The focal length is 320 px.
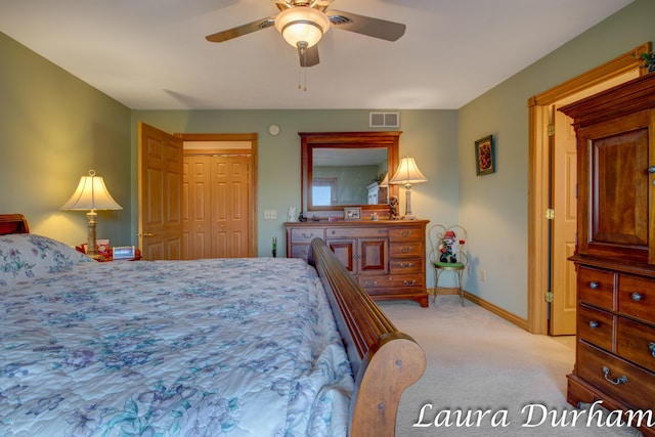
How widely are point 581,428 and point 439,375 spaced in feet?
2.47

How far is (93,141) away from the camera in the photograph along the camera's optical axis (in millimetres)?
3309

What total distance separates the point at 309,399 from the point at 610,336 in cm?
178

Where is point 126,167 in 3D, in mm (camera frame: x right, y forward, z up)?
(-2449, 3898, 623)

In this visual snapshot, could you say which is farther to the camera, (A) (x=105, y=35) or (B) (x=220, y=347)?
(A) (x=105, y=35)

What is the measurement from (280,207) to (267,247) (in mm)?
533

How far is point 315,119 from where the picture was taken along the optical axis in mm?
4059

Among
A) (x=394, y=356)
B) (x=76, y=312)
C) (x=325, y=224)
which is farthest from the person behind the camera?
(x=325, y=224)

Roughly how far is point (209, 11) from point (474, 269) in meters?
3.67

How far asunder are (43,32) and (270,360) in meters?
2.99

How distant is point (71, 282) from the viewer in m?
1.62

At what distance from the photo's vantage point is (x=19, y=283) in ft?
5.50

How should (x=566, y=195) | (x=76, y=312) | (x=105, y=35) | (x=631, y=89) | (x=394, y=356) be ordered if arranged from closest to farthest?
(x=394, y=356)
(x=76, y=312)
(x=631, y=89)
(x=105, y=35)
(x=566, y=195)

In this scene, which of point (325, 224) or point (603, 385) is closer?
point (603, 385)

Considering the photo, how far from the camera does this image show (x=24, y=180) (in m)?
2.53

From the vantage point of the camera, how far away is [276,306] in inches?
46.8

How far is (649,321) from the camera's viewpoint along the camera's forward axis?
1440 mm

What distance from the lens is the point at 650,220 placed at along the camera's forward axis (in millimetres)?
1436

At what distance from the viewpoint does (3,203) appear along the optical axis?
2.37 meters

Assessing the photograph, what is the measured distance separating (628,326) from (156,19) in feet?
10.7

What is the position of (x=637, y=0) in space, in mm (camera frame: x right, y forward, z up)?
(1940, 2006, 1366)

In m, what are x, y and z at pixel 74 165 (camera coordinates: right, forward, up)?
(-2.42, 3.05, 0.51)

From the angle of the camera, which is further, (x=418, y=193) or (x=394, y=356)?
(x=418, y=193)
